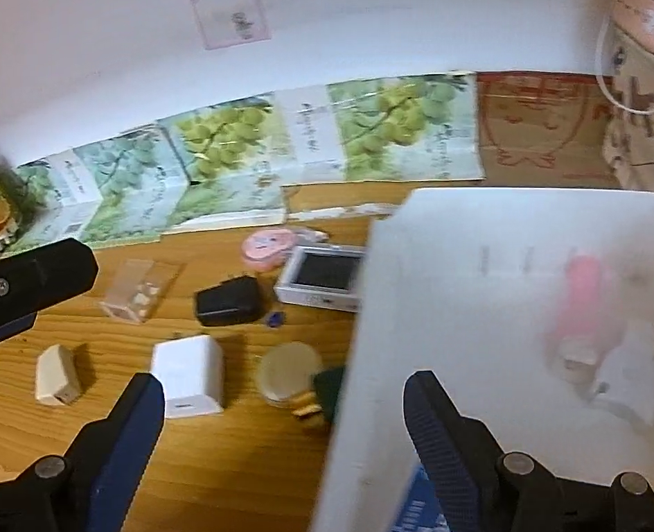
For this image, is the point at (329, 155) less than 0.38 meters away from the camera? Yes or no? no
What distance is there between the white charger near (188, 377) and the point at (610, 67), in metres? 0.505
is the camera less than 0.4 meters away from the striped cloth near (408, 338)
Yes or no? no striped cloth in this image
